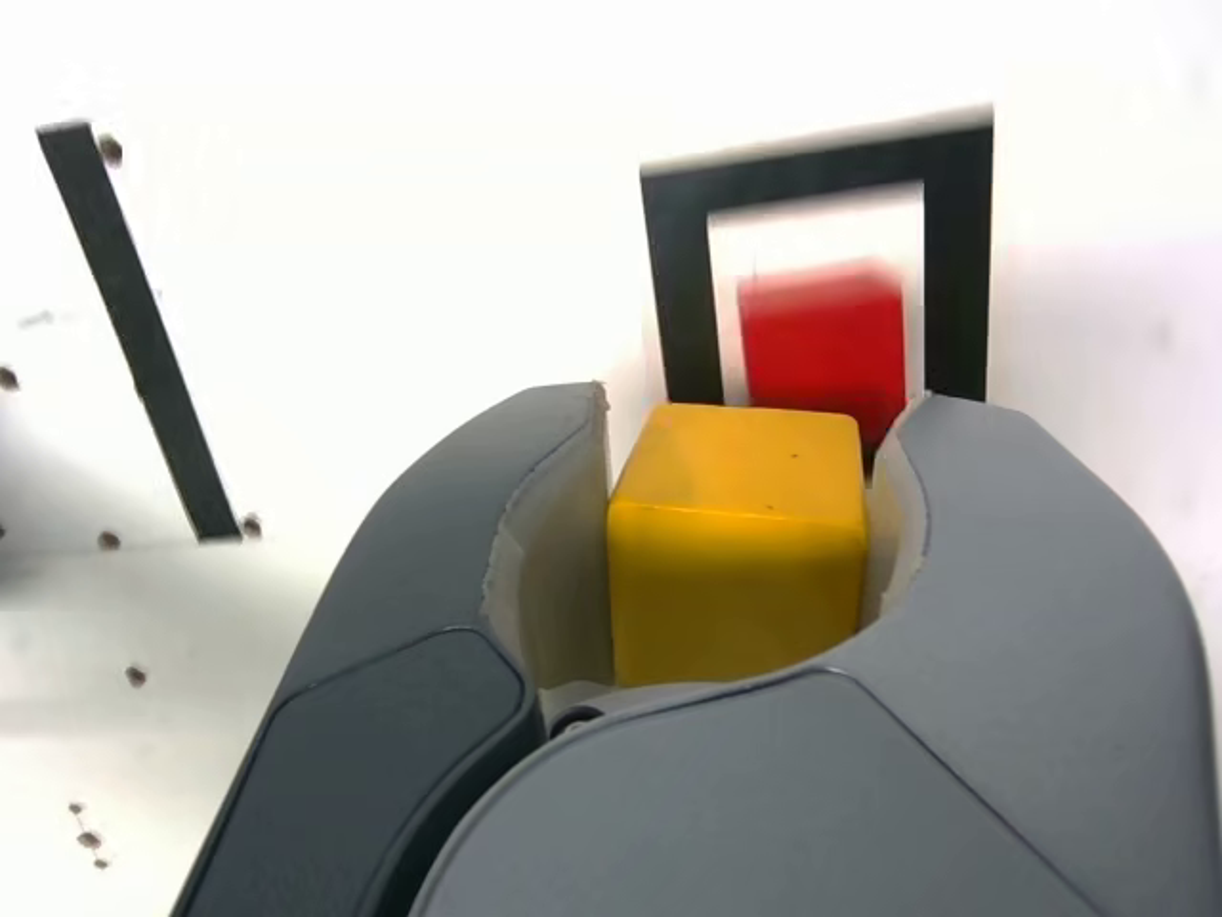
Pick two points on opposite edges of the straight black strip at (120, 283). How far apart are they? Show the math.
True size: about 14.8 cm
Edges: (61, 125), (217, 538)
Size in pixels = sqrt((217 - 61)^2 + (538 - 125)^2) = 441 px
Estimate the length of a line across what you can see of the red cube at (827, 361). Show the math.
True size: about 4.0 cm
Edges: (745, 365), (904, 358)
Size in pixels = sqrt((904 - 745)^2 + (365 - 358)^2) = 159 px
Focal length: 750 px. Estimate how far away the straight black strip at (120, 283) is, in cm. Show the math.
Depth = focal length * true size / size in pixels = 750 * 14.8 / 441 = 25.2 cm
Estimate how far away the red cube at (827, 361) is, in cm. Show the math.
Depth = focal length * true size / size in pixels = 750 * 4.0 / 159 = 18.9 cm
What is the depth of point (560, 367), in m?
0.243
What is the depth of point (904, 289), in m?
0.220
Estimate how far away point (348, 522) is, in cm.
27.7
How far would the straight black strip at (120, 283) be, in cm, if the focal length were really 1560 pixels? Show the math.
Depth = focal length * true size / size in pixels = 1560 * 14.8 / 441 = 52.4 cm
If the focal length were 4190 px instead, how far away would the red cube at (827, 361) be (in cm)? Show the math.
Depth = focal length * true size / size in pixels = 4190 * 4.0 / 159 = 105.4 cm
